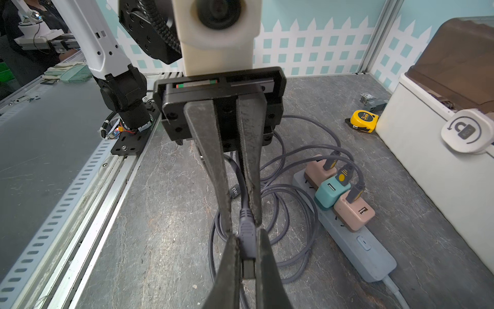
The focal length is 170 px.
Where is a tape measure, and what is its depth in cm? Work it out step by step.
Pixel: (362, 121)
Edges: (358, 130), (364, 110)
Apparent span = sqrt((364 - 358)**2 + (130 - 110)**2) = 21 px
True span ~ 5.5 cm
Depth = focal length * true span / apparent span = 170 * 5.5 / 21 = 44.5 cm
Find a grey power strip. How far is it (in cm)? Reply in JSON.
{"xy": [369, 256], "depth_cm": 23.7}
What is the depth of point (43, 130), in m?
0.482
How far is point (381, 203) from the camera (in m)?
0.312
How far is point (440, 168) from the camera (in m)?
0.280
